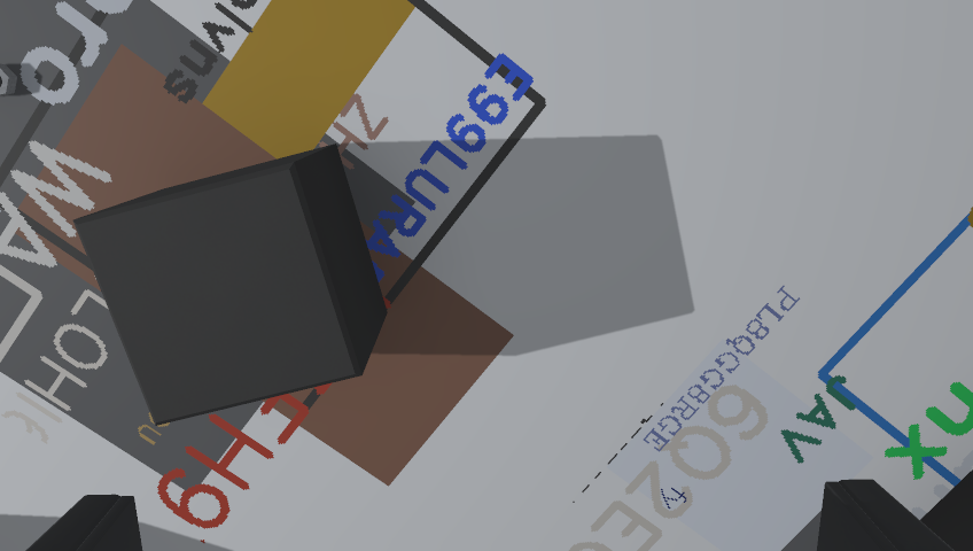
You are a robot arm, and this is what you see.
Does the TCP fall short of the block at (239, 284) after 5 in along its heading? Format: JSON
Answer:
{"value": false}
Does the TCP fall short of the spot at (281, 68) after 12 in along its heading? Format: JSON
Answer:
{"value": false}
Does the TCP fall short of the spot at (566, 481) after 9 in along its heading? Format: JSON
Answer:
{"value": false}
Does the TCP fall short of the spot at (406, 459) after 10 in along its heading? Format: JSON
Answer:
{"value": false}
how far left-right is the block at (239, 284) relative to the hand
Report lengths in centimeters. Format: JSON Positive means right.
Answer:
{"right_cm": -6.6}
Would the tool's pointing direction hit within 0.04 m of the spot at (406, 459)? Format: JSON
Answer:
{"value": false}
